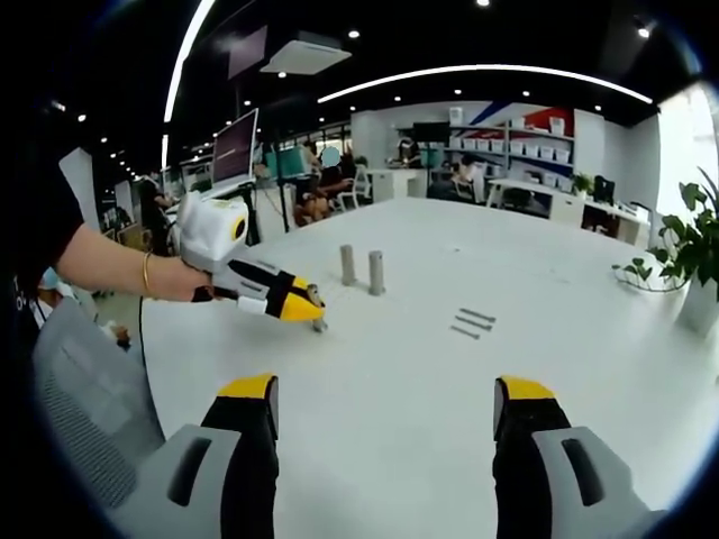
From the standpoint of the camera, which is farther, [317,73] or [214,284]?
[317,73]

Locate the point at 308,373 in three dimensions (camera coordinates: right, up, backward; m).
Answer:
(-0.069, -0.103, -0.226)

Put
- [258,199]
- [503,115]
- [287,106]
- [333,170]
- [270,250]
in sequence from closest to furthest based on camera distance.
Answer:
[270,250] → [287,106] → [258,199] → [333,170] → [503,115]

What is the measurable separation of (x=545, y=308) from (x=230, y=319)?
0.48 m

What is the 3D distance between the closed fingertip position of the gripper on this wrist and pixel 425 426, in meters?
0.09

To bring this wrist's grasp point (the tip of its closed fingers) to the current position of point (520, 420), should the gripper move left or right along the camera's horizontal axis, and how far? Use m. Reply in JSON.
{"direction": "right", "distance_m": 0.071}

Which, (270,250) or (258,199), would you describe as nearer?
(270,250)

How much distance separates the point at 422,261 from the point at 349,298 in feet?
0.59

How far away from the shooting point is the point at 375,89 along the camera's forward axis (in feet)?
14.59

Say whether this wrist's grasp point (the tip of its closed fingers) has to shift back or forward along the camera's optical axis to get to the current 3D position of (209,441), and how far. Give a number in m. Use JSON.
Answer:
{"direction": "back", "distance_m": 0.059}

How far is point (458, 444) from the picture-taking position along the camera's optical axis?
0.485ft

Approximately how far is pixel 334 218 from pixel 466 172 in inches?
162.96

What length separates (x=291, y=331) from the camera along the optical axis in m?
0.29

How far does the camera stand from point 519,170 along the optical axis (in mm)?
4040

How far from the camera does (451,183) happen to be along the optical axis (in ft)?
13.89

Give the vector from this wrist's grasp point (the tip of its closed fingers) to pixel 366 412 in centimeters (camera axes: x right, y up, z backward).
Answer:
(-1.1, -6.0, -5.9)

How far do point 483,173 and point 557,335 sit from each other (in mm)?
5259

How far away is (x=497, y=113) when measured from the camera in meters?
4.03

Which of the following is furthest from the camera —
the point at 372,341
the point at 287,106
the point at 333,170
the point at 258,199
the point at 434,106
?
the point at 434,106

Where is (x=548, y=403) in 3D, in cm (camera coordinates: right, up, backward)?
(9.7, -7.2, -9.2)

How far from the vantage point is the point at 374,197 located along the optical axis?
3.74m

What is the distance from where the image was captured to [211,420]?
3.26 inches

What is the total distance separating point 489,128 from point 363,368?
5814mm

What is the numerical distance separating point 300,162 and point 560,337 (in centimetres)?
198.2

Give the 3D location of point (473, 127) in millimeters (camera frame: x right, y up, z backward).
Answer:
(2284, 3400, -4409)

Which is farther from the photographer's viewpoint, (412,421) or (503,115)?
(503,115)

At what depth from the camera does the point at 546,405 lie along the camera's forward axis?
9.1cm
